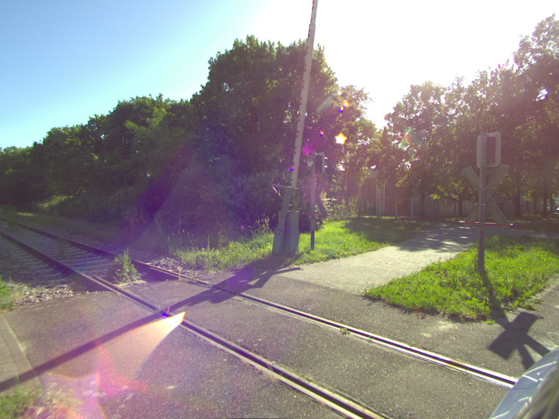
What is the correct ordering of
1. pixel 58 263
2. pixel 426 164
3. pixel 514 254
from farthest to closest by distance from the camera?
pixel 426 164, pixel 514 254, pixel 58 263

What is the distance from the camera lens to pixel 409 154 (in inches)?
1244

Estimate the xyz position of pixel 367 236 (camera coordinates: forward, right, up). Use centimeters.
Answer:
(1385, 342, -103)

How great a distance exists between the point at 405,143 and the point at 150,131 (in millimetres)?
22671

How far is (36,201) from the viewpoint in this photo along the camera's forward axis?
5282 centimetres

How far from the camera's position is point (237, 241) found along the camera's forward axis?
35.3 feet

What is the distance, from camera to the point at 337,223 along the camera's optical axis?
21.0m

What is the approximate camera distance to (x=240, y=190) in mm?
17061

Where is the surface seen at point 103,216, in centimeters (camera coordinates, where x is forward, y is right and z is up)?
(2769, -1449, -53)

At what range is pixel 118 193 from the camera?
2870 cm

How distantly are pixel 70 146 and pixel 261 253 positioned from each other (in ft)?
148

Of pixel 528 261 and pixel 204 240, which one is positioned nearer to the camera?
pixel 528 261

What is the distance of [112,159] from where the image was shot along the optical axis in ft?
104

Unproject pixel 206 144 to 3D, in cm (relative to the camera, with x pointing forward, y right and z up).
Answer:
(2464, -530, 449)

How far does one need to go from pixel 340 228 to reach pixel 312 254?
8.31 m

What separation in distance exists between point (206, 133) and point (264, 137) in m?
4.26

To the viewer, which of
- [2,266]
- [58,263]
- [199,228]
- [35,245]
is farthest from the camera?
[199,228]

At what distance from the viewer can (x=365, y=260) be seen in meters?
9.30

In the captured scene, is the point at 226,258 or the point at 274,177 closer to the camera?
the point at 226,258

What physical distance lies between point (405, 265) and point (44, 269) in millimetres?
8830

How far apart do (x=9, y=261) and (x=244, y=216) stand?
873 centimetres

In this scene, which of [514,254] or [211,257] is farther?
[514,254]

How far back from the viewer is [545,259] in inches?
366
